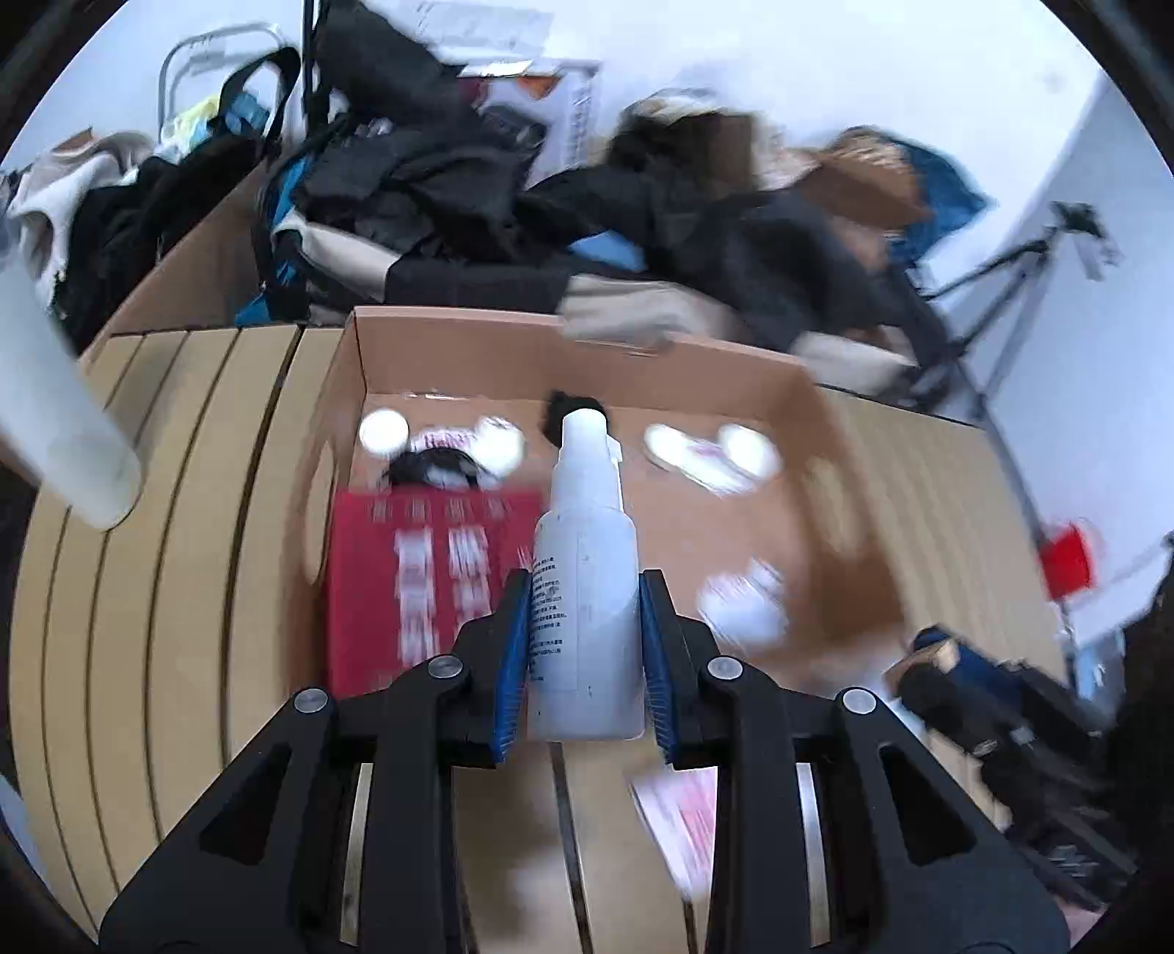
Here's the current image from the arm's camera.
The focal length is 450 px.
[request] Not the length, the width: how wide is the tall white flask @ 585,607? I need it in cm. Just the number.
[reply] 2.7
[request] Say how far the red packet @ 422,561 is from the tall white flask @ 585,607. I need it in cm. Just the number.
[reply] 11.6
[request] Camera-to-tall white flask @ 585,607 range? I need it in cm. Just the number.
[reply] 10.3
